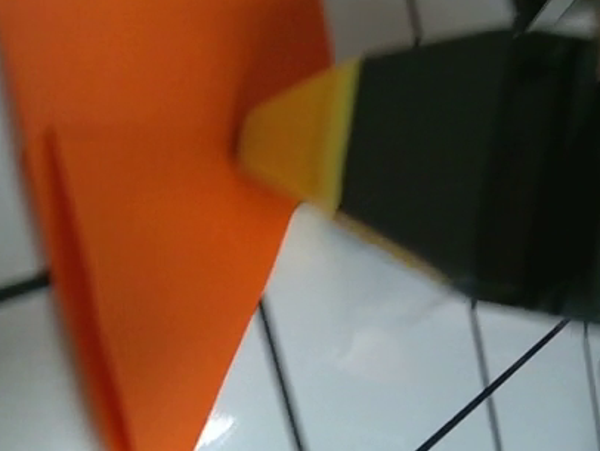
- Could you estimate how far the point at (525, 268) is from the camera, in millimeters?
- 129 mm, roughly.
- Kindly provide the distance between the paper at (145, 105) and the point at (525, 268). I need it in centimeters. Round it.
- Looks like 10 cm.
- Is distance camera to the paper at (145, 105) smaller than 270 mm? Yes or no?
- Yes.
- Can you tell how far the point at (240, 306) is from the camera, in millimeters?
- Looks like 156 mm.
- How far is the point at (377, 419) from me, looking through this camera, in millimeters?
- Approximately 191 mm.
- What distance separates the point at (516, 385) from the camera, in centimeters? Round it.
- 25 cm, roughly.
